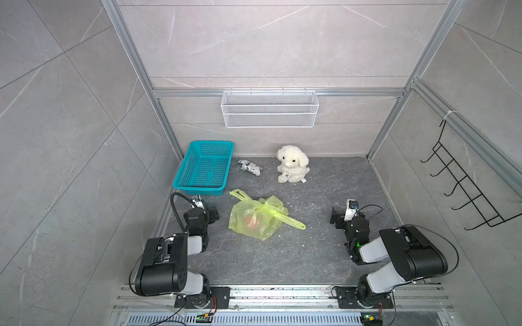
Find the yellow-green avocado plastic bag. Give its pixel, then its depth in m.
(256, 219), 0.794 m
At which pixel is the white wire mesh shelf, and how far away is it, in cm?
(238, 112), 90.1 cm
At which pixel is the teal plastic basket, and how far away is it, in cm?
(205, 167), 117.1 cm
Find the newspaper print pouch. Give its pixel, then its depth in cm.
(251, 168), 112.4 cm
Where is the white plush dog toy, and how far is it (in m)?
(294, 163), 0.969 m
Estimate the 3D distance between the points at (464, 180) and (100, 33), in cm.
134.4
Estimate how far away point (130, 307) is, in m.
0.741
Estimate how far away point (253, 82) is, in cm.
91.1
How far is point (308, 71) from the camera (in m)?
0.869
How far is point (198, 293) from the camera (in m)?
0.624
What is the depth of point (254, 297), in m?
0.769
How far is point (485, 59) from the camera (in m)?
0.617
